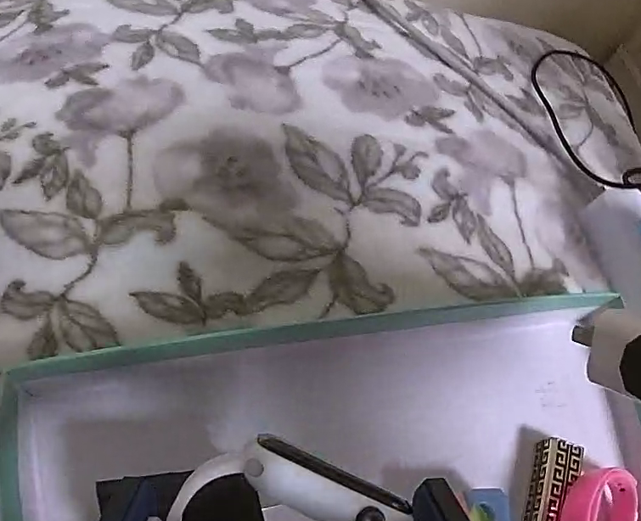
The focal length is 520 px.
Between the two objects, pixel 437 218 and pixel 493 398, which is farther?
pixel 437 218

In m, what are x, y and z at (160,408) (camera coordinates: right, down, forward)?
(-0.063, 0.057, 0.192)

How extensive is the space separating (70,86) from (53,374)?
181mm

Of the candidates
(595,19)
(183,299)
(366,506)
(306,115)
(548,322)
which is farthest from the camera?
(595,19)

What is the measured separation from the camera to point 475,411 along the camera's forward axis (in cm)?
22.4

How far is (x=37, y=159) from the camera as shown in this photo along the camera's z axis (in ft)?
0.781

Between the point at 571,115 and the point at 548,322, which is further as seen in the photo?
the point at 571,115

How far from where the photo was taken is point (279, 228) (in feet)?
0.813

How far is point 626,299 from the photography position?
0.284 metres

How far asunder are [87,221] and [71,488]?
120 millimetres

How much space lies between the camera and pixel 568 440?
0.230 meters

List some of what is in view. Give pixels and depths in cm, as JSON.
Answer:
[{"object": "teal-rimmed white tray", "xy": [11, 443], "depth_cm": 15.4}, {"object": "black adapter", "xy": [227, 519], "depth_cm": 14.3}]

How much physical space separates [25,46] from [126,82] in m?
0.086

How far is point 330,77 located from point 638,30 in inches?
15.84

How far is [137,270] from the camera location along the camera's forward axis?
22.1cm

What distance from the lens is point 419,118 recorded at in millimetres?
315

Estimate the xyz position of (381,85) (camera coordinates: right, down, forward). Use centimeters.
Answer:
(4.0, -11.4, 32.3)

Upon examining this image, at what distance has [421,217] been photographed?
27.5 centimetres
